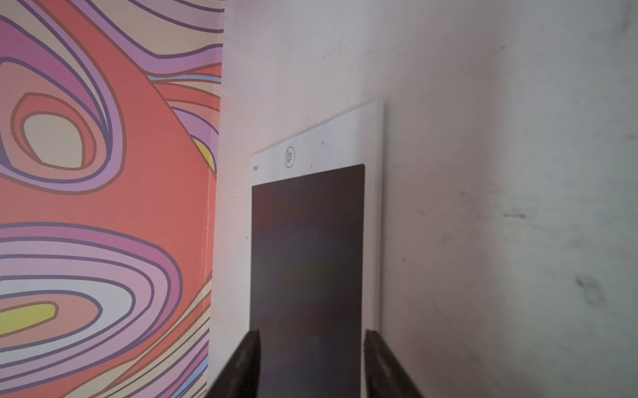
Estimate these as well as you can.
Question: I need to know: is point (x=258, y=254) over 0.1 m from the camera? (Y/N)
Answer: Y

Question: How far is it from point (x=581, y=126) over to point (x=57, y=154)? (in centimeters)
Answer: 42.9 cm

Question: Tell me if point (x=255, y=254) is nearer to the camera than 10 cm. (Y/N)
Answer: N

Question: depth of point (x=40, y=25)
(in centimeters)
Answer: 26.9 cm

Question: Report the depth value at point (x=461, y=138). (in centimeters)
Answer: 8.4 cm

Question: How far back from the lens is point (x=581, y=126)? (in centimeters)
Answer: 6.2 cm

